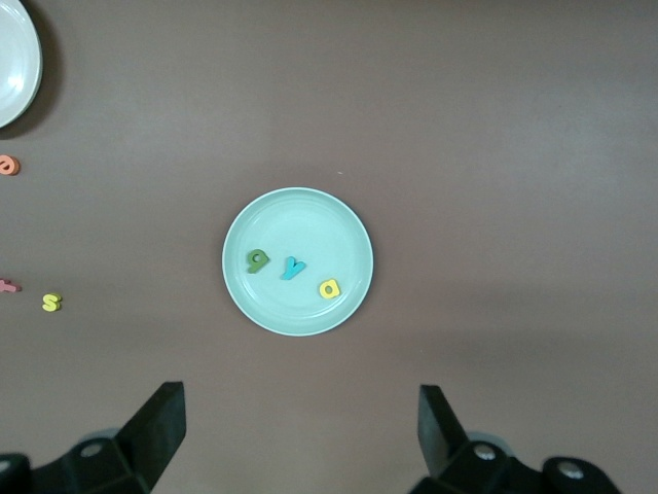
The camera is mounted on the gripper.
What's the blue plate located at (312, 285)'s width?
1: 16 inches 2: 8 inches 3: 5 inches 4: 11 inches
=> 2: 8 inches
